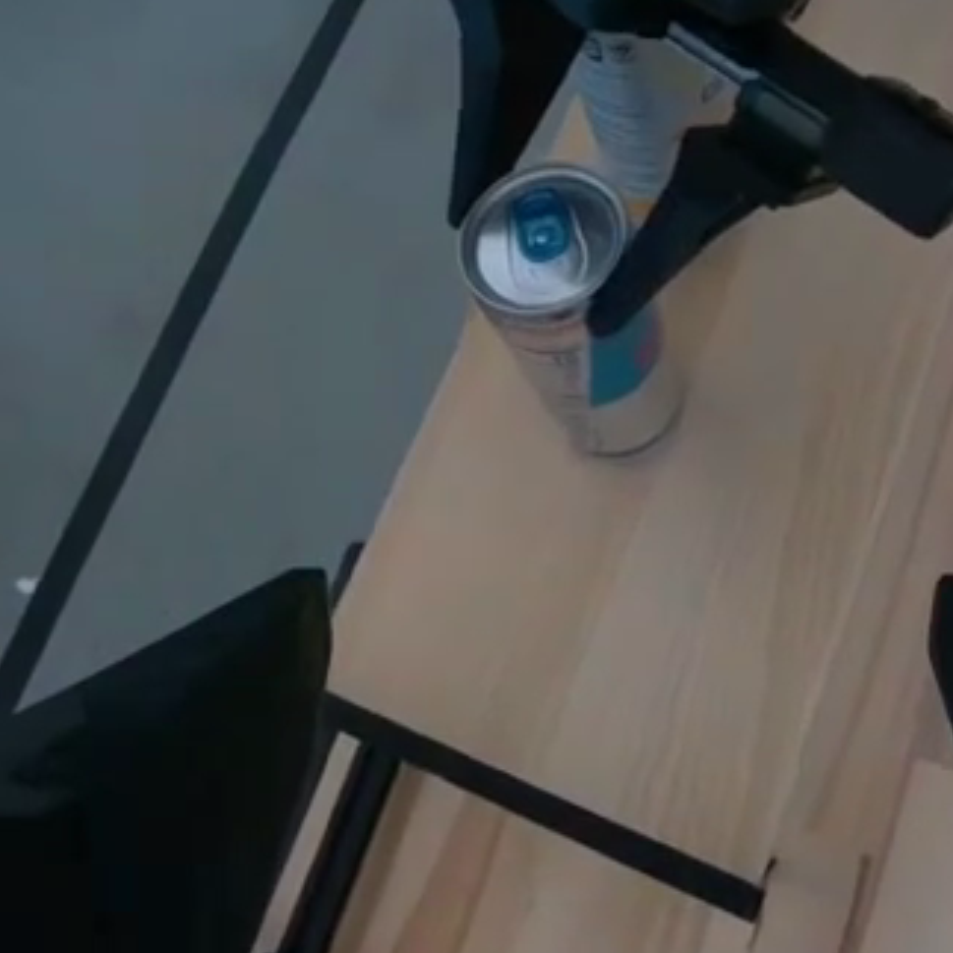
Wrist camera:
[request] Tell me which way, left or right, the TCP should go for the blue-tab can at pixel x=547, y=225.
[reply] left
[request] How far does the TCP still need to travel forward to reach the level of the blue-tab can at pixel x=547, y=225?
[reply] 192 millimeters
